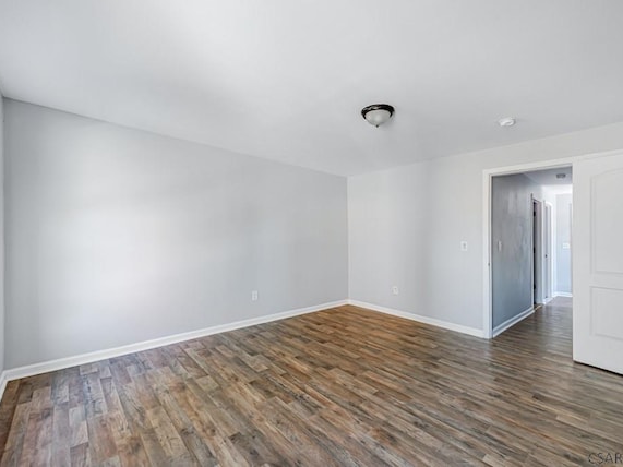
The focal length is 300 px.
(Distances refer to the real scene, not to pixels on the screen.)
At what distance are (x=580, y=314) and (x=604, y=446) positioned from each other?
1.68 meters

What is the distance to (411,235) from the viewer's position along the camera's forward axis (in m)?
4.68

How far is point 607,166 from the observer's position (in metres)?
2.97

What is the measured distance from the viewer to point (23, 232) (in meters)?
2.78

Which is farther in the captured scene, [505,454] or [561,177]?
[561,177]

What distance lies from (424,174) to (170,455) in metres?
4.31

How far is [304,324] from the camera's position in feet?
14.4

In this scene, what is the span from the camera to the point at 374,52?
190 cm

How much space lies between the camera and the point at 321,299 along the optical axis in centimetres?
524

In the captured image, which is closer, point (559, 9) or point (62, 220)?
point (559, 9)

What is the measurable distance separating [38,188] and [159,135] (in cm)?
129

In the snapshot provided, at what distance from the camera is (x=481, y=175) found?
12.7 ft

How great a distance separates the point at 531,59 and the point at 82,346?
14.8 ft

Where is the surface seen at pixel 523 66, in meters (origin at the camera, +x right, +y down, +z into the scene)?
(1.40, -1.11, 2.00)

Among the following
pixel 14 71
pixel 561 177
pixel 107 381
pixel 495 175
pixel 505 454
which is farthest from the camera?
pixel 561 177

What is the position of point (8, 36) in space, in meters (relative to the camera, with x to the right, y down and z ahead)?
(-1.88, -1.22, 1.85)

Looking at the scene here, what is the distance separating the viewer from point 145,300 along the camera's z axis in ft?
11.2

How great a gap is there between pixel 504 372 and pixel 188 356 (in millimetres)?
3219

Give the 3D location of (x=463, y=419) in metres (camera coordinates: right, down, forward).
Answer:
(1.08, 1.33, 2.15)

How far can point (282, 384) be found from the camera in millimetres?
2660

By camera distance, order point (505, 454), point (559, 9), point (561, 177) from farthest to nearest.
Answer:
point (561, 177) > point (505, 454) > point (559, 9)

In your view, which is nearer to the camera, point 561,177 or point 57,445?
point 57,445

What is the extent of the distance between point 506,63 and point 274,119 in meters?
1.95
